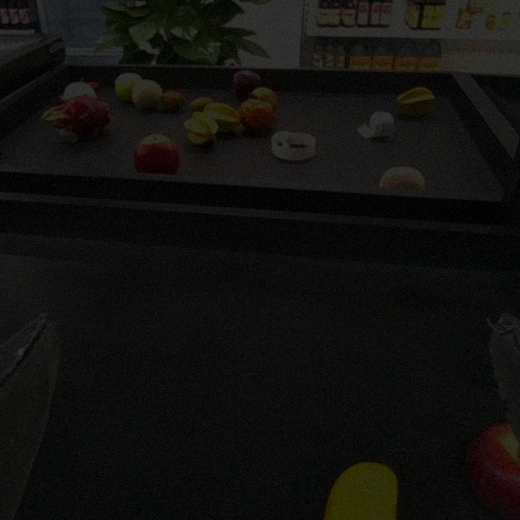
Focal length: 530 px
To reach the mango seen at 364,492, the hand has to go right.
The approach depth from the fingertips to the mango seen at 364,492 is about 20.0 cm.
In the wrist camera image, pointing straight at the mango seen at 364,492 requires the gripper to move down.
